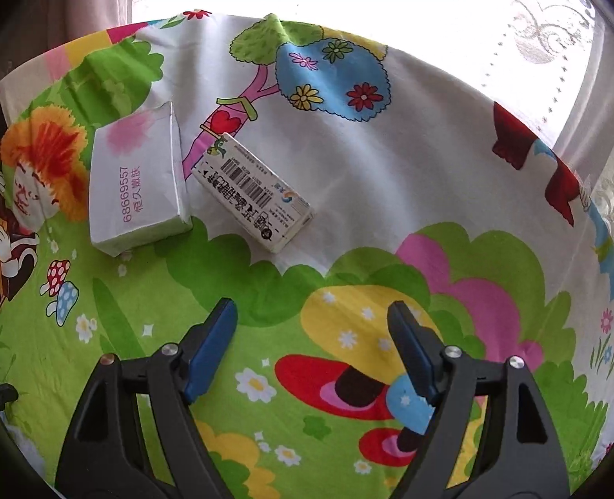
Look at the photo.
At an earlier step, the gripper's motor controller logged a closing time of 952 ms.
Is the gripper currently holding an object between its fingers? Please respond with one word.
No
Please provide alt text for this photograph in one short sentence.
Two small boxes rest on a colourful cartoon-patterned cloth in front of a black gripper.
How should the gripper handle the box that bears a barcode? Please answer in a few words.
Grip its sides gently, without crushing.
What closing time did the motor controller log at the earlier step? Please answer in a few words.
952 ms
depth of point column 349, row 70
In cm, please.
approximately 14.2 cm
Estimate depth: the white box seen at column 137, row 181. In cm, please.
approximately 11.2 cm
